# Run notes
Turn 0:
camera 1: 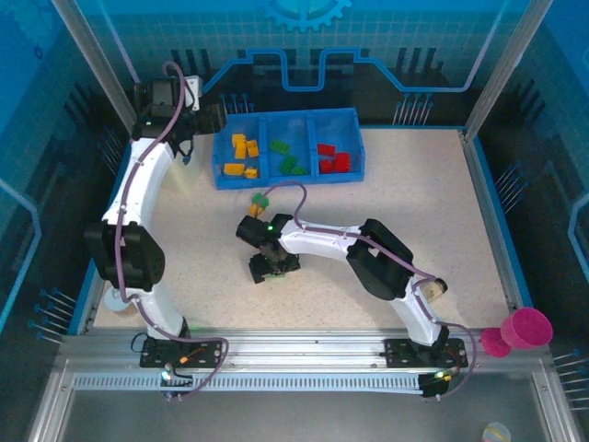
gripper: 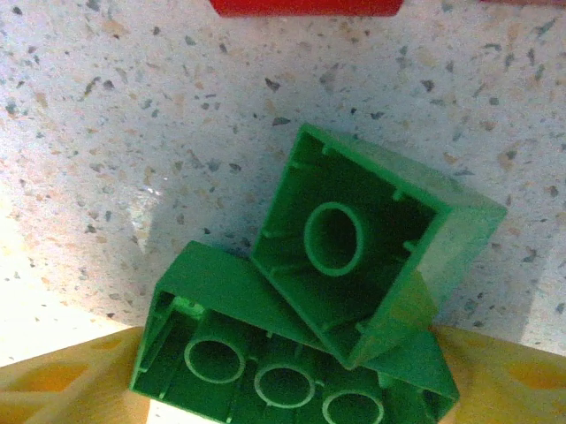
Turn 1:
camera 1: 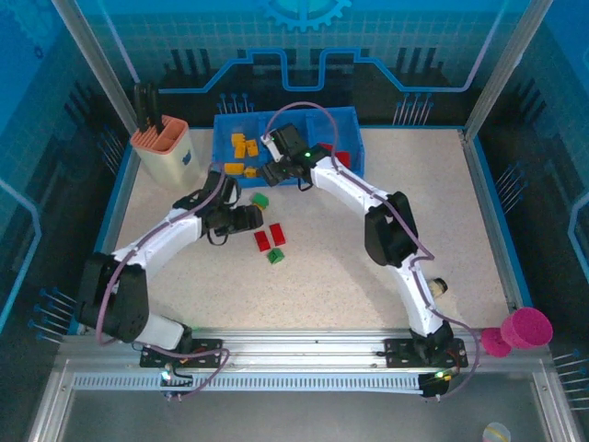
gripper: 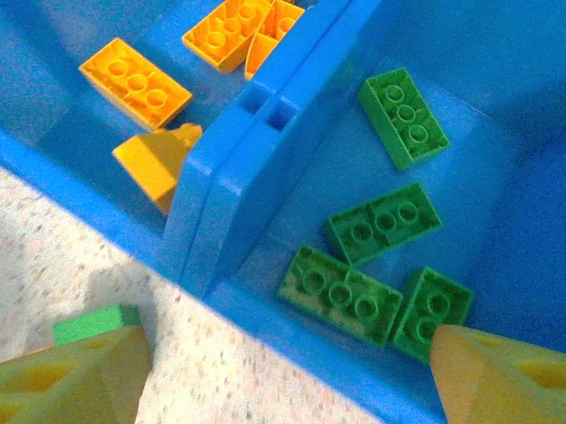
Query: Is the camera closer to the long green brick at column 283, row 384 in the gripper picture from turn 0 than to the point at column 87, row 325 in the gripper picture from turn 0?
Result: Yes
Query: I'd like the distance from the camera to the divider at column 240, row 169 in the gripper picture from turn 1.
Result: About 10.9 cm
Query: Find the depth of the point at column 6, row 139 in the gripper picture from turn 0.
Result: About 8.2 cm
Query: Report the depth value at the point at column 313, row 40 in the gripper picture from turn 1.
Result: About 12.7 cm
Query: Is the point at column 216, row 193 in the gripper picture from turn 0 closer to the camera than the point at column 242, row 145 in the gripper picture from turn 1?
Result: Yes
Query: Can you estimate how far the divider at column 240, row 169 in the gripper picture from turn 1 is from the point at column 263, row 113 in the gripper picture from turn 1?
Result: About 2.2 cm
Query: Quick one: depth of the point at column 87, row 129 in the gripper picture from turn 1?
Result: About 22.2 cm
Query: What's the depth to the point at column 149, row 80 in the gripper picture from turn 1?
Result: About 21.4 cm
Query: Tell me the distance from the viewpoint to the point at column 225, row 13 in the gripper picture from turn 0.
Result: About 6.1 cm
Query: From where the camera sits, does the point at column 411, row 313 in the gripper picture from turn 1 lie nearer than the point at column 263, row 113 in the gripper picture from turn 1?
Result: No
